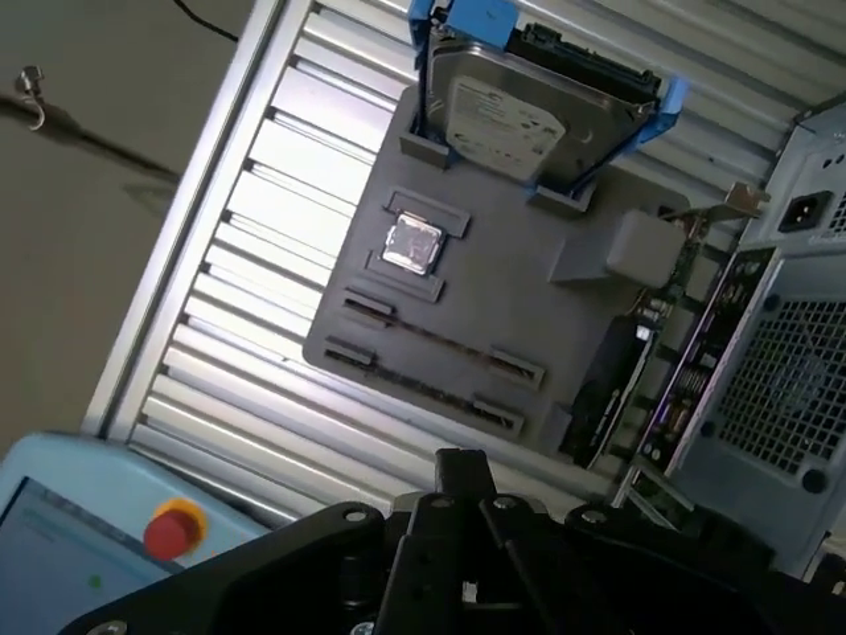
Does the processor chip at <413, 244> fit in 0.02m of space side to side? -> No.
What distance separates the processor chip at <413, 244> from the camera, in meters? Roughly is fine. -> About 0.35m.
